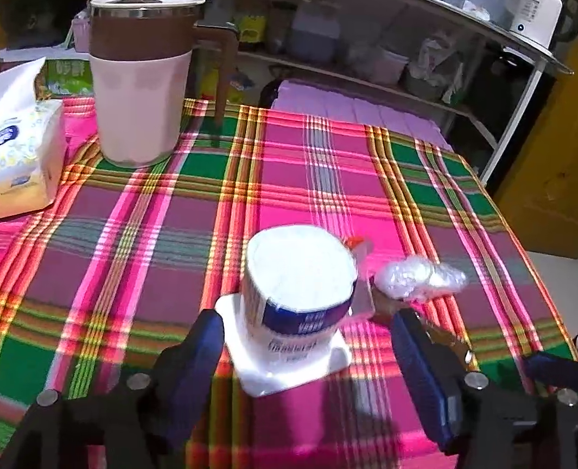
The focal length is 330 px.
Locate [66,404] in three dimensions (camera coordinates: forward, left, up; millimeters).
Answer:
(67, 61, -46)

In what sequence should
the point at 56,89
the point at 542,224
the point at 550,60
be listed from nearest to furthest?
the point at 550,60
the point at 56,89
the point at 542,224

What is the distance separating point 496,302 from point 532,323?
0.039 meters

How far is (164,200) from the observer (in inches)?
9.18

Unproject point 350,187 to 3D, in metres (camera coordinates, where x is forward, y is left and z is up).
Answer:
(0.291, -0.054, 0.041)

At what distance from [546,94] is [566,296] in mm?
832

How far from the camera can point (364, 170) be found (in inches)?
12.43

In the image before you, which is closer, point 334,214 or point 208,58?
point 334,214

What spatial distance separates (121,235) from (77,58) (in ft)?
2.863

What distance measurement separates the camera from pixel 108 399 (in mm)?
68

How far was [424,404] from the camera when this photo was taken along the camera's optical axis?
0.258 feet

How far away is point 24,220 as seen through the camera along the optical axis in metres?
0.186

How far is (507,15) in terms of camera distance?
701mm

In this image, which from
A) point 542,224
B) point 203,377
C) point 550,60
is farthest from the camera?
point 542,224

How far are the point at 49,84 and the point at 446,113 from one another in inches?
57.17

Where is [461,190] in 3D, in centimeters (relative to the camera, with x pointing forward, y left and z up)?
(33.5, -19.1, 4.9)

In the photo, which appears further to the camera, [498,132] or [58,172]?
[498,132]

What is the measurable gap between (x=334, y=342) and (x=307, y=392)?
0.033 meters

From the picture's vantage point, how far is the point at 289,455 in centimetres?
12.9

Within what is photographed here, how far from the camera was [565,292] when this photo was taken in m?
1.030

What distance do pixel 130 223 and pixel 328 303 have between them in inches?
6.05

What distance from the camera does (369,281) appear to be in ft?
0.693

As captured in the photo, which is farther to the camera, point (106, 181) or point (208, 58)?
point (208, 58)
